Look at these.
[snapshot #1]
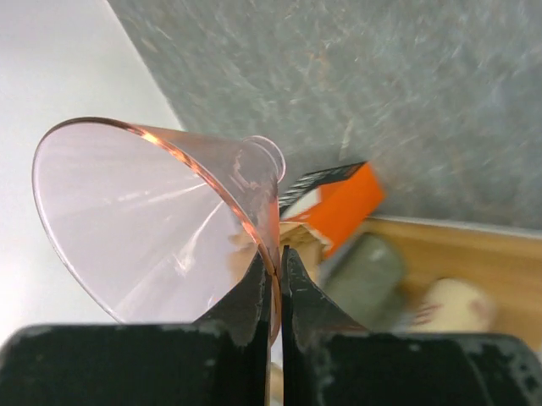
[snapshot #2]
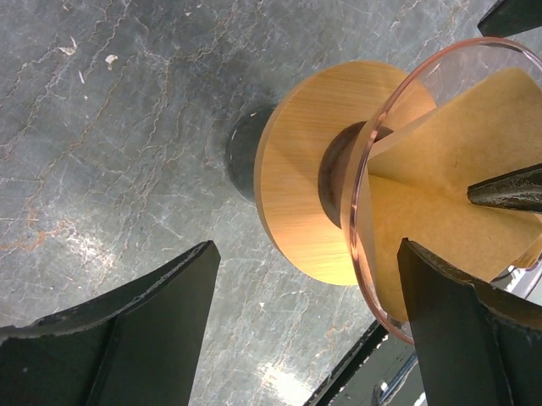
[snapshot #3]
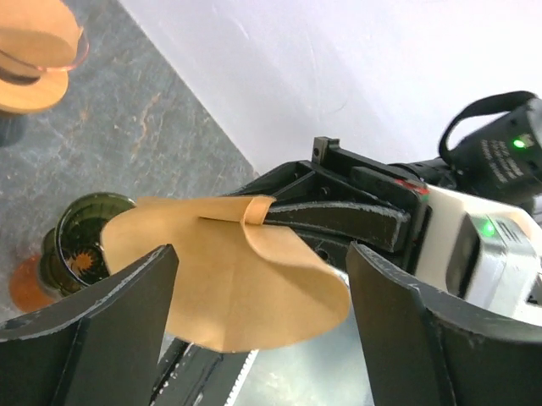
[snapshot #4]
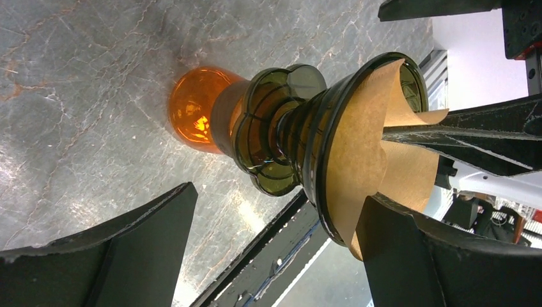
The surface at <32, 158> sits 0.217 meters from the camera.
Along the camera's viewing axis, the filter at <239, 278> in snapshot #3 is 0.187 meters out.
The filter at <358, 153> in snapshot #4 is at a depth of 0.114 meters.
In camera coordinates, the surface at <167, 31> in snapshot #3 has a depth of 0.828 meters.
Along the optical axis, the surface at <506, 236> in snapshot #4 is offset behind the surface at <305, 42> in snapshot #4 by 2.852 meters.
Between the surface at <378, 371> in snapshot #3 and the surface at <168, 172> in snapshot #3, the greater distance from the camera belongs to the surface at <168, 172> in snapshot #3.
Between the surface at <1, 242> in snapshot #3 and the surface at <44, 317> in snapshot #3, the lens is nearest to the surface at <44, 317> in snapshot #3.
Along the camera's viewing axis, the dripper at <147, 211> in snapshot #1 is 0.182 meters out.
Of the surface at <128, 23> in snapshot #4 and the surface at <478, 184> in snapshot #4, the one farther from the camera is the surface at <478, 184> in snapshot #4.
